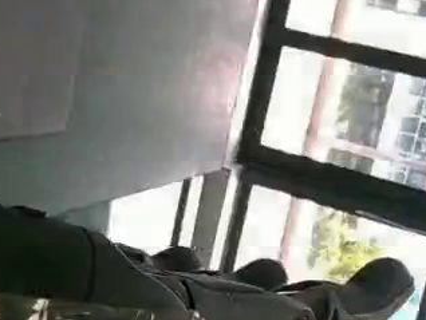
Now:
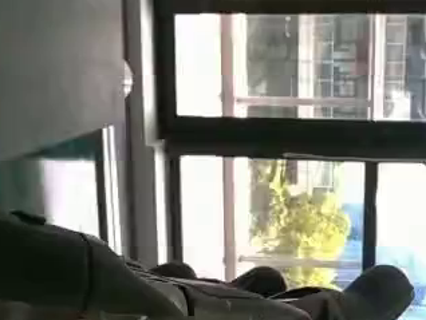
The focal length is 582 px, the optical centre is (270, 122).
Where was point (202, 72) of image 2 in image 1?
[294, 106]
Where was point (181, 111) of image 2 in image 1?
[264, 141]
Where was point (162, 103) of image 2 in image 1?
[249, 128]
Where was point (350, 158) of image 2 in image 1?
[419, 230]
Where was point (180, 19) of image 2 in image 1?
[286, 51]
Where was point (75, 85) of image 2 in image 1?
[183, 128]
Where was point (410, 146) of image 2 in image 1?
out of view
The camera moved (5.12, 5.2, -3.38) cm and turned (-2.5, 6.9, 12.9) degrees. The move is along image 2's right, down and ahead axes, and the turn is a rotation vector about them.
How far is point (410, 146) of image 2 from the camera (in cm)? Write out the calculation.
Same point in image 1: out of view, so can't triangulate
Depth by eye ≈ 249.6 cm
